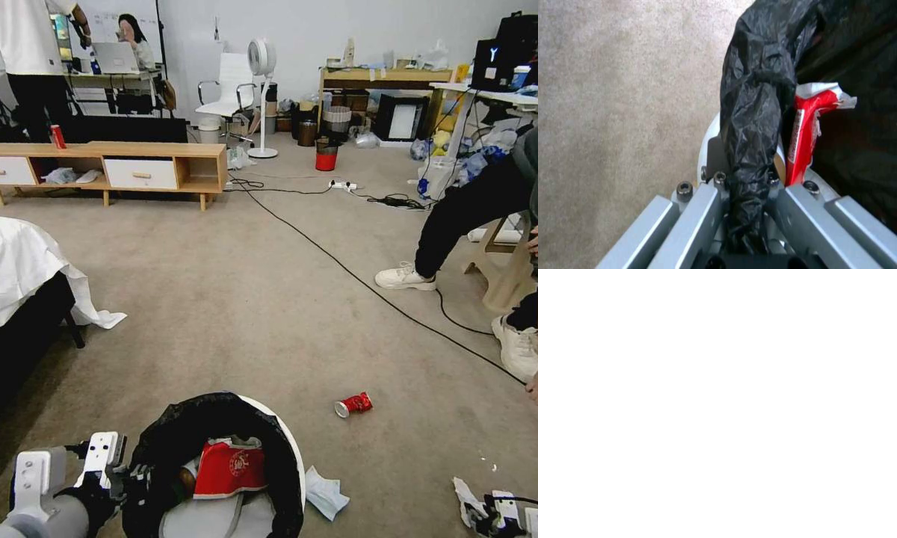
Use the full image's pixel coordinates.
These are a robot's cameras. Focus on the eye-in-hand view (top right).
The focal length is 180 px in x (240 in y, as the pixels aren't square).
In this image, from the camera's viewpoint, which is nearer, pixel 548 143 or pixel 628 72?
pixel 548 143

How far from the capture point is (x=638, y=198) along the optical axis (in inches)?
17.28

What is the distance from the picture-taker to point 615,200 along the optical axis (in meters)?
0.42

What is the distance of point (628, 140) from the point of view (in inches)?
18.40

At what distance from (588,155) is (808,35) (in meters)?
0.49

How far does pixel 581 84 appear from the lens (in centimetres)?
47.3

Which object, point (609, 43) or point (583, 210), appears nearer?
point (583, 210)

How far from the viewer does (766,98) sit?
105 millimetres

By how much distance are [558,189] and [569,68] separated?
0.24m

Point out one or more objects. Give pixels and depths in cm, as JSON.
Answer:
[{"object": "black bag", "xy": [751, 123], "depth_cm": 10.2}]

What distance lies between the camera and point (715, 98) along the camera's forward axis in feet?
1.90

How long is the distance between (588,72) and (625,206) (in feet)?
0.95

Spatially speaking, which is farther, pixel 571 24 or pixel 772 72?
pixel 571 24

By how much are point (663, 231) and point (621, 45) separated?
0.57m

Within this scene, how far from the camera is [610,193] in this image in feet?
1.40

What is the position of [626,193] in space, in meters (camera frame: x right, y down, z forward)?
(-0.217, 0.106, 0.434)

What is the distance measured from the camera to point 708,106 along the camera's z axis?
563 millimetres

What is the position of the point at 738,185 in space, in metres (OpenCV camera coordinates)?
(0.012, 0.021, 0.101)
